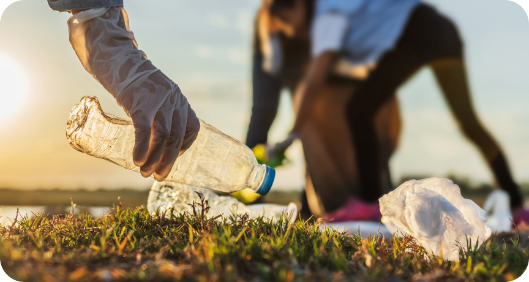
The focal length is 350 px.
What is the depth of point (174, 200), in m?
0.564
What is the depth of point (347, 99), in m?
1.238
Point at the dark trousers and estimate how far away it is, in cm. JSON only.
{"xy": [451, 80], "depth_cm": 122.0}
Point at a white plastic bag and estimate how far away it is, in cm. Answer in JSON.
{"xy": [436, 216], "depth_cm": 42.5}
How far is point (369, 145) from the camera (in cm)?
123.0
